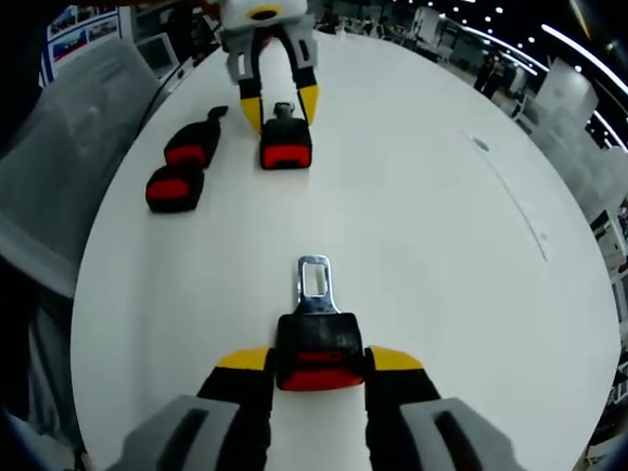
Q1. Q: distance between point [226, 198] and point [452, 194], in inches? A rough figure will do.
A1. ~10 inches

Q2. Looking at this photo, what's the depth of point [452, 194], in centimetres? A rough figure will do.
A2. ~24 centimetres

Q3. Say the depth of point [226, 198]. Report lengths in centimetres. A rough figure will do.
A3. ~19 centimetres

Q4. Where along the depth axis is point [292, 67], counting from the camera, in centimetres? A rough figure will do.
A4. ~19 centimetres

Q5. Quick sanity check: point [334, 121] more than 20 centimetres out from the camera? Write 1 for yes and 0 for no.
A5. 1

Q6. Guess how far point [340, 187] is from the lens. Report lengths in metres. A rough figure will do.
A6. ~0.22 metres

